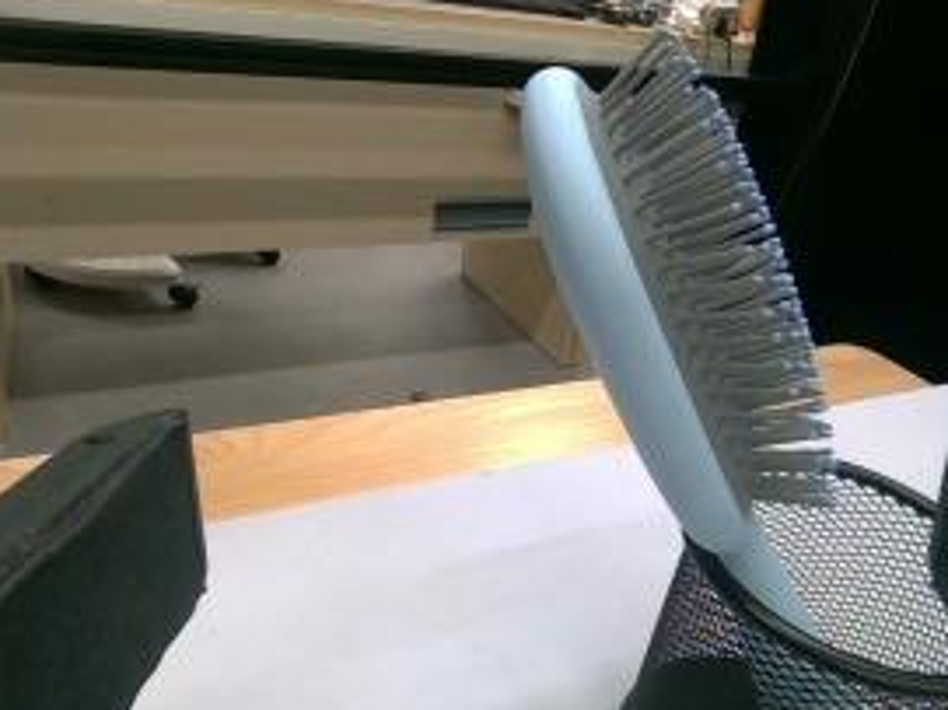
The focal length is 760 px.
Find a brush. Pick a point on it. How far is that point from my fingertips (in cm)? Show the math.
Where the fingertips would meet: at (552, 438), depth ≈ 11.4 cm
Brush: at (662, 246), depth ≈ 14.2 cm
Forward = object depth - fingertip depth = 14.2 - 11.4 = 2.8 cm
Right of the fingertips ≈ 2.3 cm
Down from the fingertips ≈ -3.4 cm
Distance = √(forward² + right² + down²) = √(2.8² + 2.3² + (-3.4)²) = 5.0 cm
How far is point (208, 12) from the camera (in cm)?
106.0
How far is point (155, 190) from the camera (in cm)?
122.8
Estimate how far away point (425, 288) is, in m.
2.086
